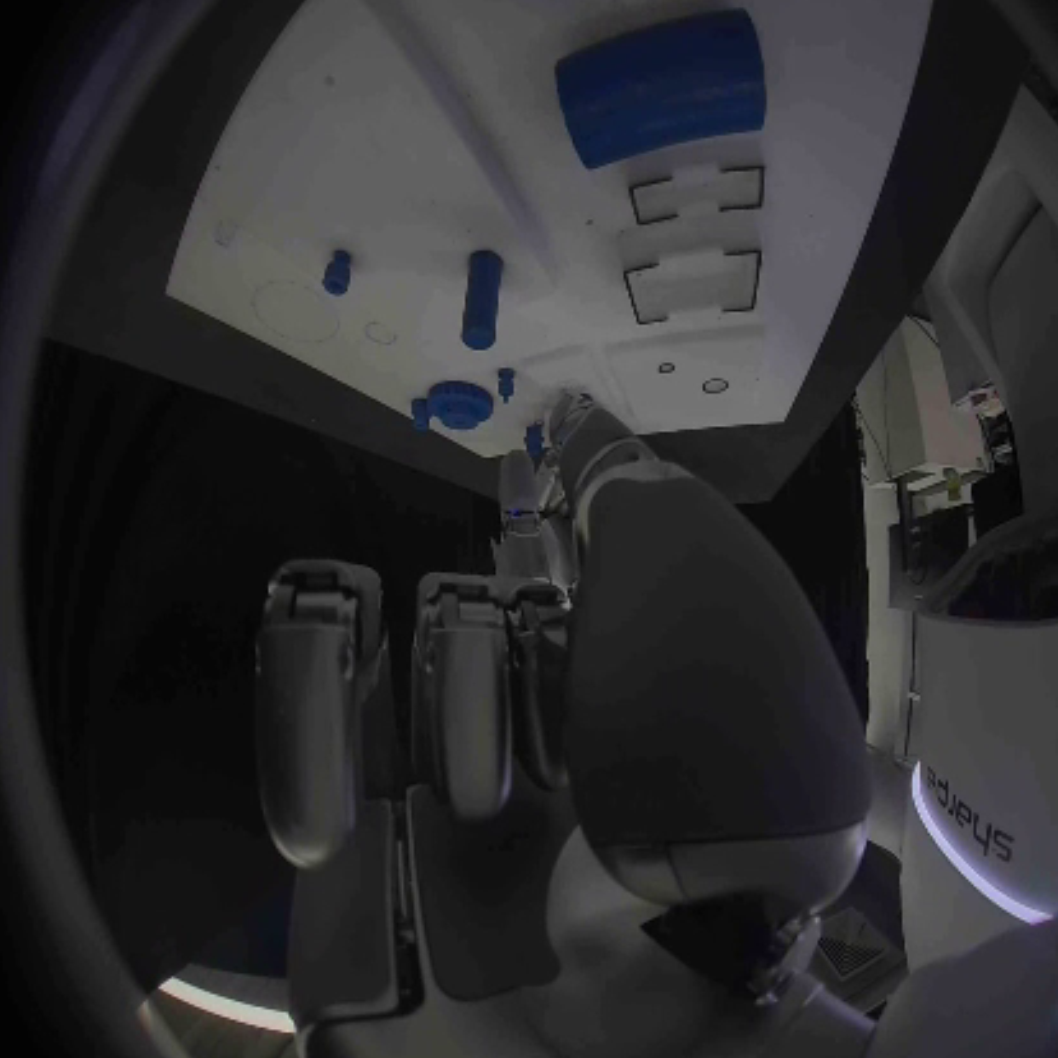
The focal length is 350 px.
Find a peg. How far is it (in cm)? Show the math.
Pixel: (481, 297)
Edge pixels: (477, 349), (487, 252)
Apparent span = √((487 − 477)² + (349 − 252)²) = 98 px
Real span ≈ 4.1 cm
Depth = focal length × real span ÷ apparent span = 350 × 4.1 ÷ 98 = 14.6 cm
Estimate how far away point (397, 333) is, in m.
0.203
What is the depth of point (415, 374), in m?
0.257
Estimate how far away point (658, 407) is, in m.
0.325
